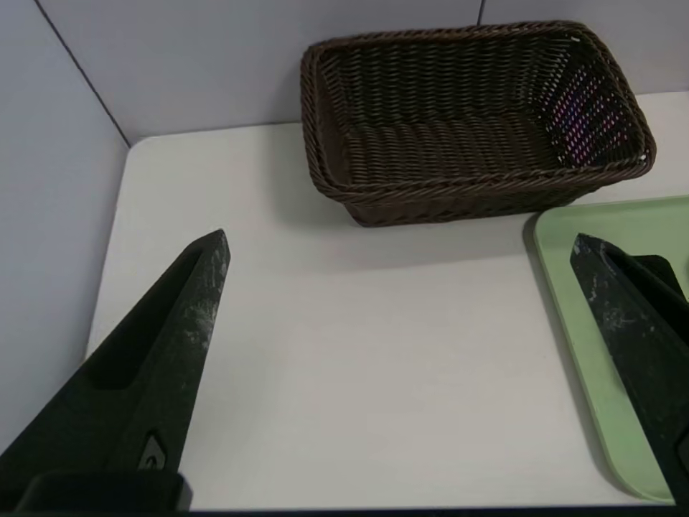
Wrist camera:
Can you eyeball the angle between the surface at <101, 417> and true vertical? ~61°.
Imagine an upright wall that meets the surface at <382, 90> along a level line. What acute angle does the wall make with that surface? ~7°.
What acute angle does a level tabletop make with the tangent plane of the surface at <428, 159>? ~1°.
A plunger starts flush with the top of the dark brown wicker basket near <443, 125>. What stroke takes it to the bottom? ~101 mm.
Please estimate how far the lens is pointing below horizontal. ~59°.
